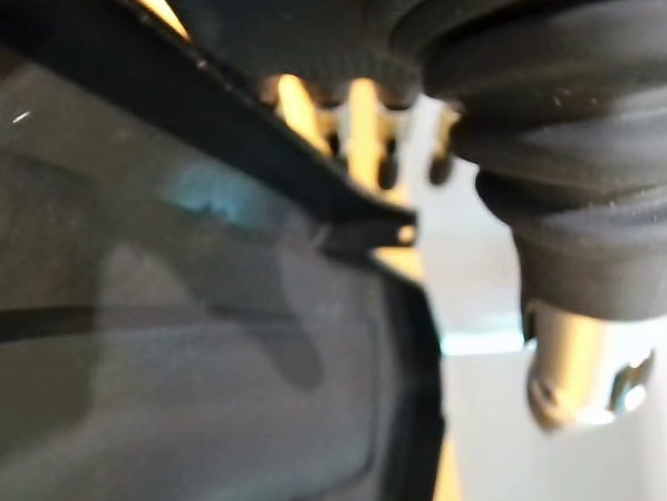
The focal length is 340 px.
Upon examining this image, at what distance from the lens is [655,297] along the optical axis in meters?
0.064

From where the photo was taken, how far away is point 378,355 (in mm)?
154

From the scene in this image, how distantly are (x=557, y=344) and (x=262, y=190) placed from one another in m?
0.099

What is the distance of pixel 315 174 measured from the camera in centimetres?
11.6

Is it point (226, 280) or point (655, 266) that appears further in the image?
point (226, 280)

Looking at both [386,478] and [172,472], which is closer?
[172,472]

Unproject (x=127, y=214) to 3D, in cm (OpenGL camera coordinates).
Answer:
(-5.1, 0.9, -8.7)

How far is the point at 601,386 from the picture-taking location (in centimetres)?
8.2

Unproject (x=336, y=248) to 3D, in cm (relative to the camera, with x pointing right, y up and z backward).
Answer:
(0.1, 0.1, -14.1)

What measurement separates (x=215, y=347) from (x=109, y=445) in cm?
3.2

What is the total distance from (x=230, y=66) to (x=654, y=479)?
764 mm

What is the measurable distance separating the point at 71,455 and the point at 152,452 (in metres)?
0.016

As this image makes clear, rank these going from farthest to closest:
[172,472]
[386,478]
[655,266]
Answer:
[386,478] → [172,472] → [655,266]

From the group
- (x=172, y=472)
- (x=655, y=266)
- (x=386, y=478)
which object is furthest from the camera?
(x=386, y=478)

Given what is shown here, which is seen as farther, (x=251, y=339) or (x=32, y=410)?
(x=251, y=339)

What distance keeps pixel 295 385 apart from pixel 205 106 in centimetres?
9.1

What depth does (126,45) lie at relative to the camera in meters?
0.073

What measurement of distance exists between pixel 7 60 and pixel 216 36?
45 millimetres

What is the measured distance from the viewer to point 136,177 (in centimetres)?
8.9

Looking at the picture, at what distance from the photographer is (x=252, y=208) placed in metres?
0.115

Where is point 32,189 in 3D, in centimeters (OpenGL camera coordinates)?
(-6.2, 1.3, -7.3)

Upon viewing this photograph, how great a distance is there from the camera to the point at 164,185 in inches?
3.70

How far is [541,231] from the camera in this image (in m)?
0.047
